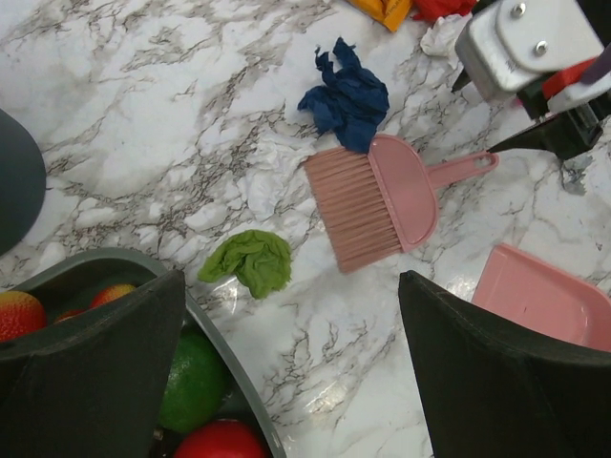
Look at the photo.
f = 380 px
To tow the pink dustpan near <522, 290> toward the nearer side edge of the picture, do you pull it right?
yes
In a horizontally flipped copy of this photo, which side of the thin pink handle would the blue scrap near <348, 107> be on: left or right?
right
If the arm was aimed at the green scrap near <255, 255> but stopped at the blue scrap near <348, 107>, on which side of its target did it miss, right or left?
right
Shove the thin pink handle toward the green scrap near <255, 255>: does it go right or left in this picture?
left
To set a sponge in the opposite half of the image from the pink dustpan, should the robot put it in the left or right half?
left
